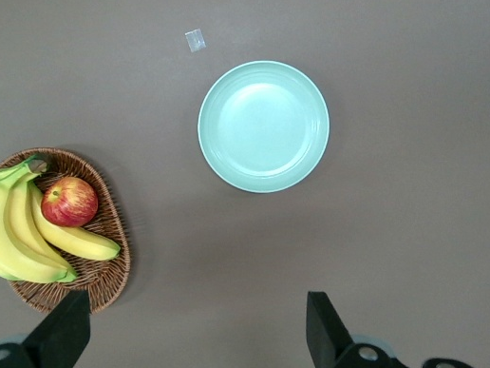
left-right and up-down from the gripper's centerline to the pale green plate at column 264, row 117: 0.07 m right, then 0.09 m up
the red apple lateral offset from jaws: 0.21 m left
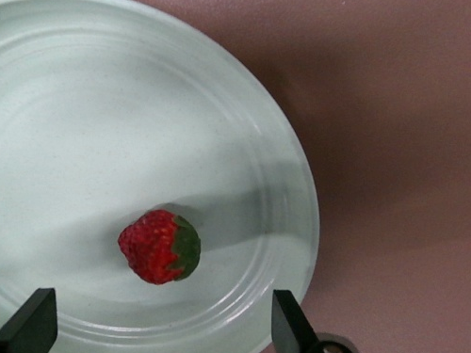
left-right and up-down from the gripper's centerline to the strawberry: 0.00 m left, then 0.03 m up
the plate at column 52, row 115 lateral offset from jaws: 0.05 m left
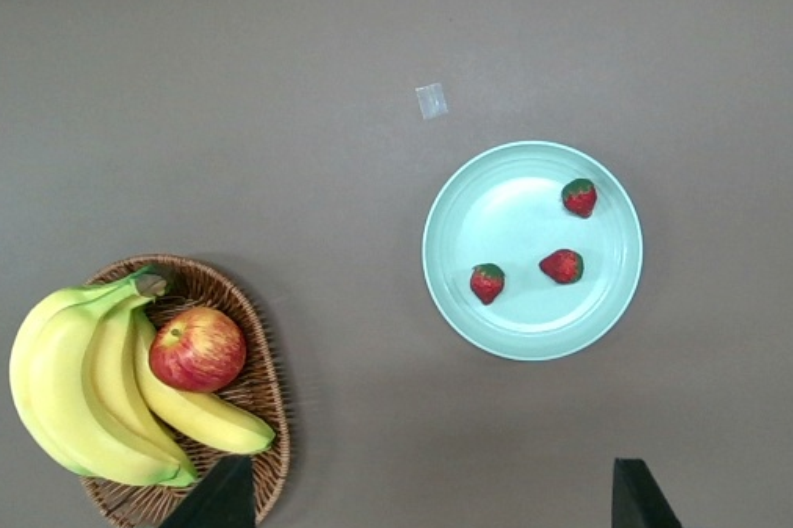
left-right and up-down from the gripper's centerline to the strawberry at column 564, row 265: 0.09 m right, then 0.01 m up
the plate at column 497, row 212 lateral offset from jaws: 0.03 m right
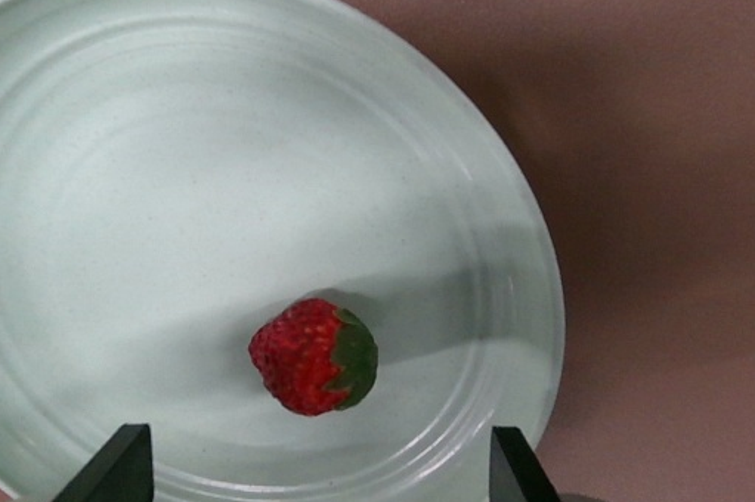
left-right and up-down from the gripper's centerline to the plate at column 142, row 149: 0.05 m left, then 0.08 m up
